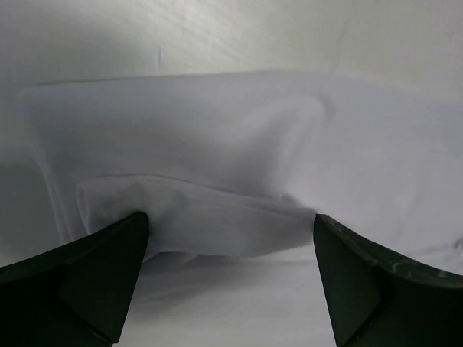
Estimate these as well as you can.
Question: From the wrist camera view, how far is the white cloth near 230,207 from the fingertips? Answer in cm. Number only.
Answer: 1.2

